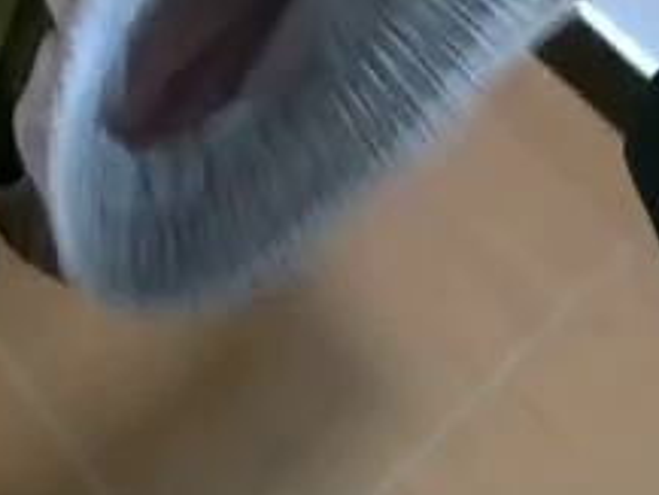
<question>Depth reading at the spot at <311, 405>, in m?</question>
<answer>0.978 metres.</answer>
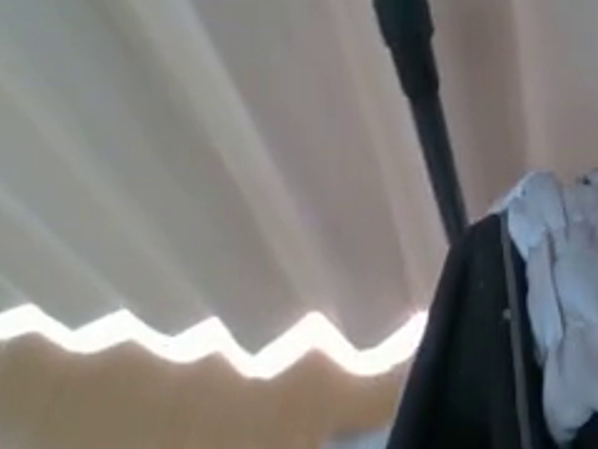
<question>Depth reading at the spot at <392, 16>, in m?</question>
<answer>0.510 metres.</answer>
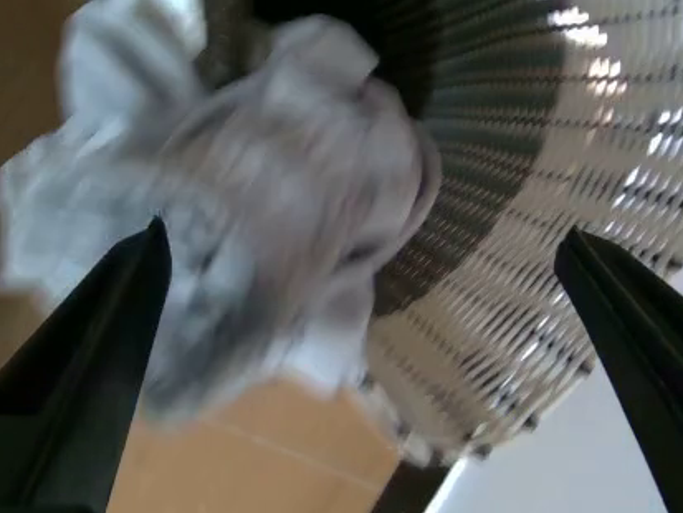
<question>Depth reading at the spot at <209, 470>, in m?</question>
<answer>0.734 metres.</answer>
